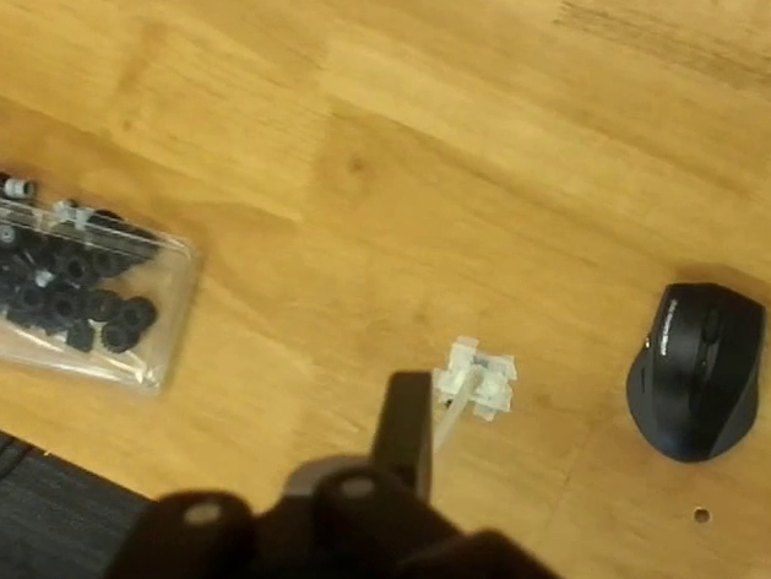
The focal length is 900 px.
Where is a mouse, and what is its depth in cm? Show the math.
Position in the image: (699, 358)
Edges: (685, 462), (702, 283)
Apparent size = sqrt((702 - 685)**2 + (462 - 283)**2) = 180 px
Real size ~ 10.0 cm
Depth = focal length * real size / apparent size = 900 * 10.0 / 180 = 50.0 cm
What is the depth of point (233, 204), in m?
0.536
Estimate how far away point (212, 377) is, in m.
0.571
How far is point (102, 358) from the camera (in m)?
0.570
